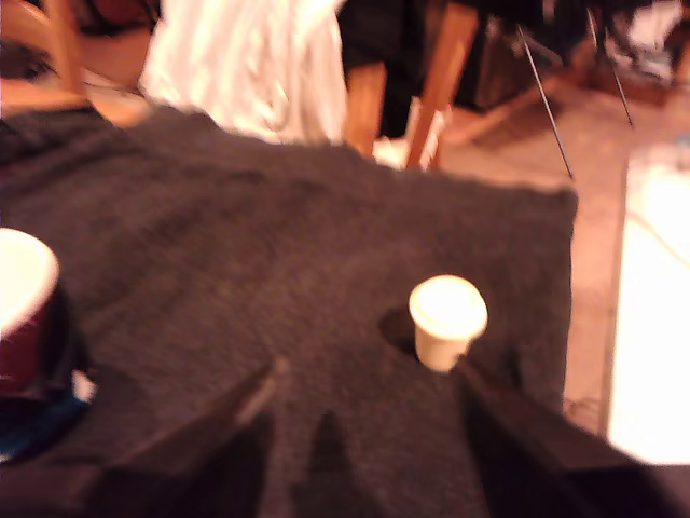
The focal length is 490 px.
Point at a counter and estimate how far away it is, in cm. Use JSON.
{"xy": [271, 248], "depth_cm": 32.6}
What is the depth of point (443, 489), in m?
0.208
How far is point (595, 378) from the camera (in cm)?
26.7
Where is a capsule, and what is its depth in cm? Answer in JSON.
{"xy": [447, 319], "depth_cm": 23.1}
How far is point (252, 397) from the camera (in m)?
0.103
